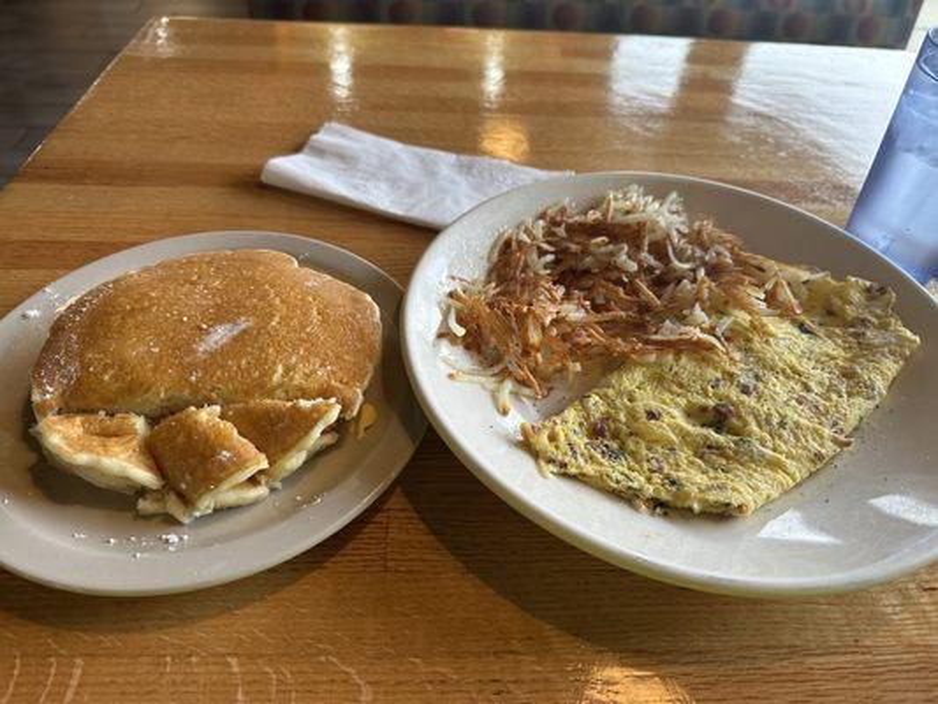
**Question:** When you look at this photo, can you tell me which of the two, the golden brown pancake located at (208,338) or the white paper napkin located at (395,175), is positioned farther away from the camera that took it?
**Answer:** the white paper napkin

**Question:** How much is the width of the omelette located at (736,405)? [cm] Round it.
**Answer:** 9 cm

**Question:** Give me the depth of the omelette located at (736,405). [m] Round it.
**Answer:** 0.48 m

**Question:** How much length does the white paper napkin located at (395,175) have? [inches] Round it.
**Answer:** 7 in

